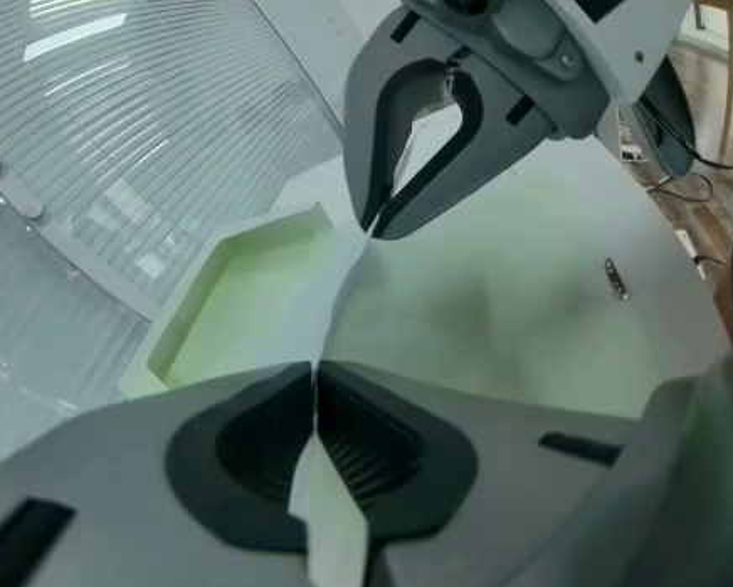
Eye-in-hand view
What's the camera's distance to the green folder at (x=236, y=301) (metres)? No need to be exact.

0.31 metres

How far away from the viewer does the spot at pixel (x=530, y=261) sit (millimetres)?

197 millimetres

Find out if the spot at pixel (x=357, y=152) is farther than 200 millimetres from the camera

no

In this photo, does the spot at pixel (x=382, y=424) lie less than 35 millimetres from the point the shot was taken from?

no

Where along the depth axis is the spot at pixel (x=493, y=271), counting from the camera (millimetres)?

207 millimetres

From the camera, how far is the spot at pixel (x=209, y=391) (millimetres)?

73 millimetres

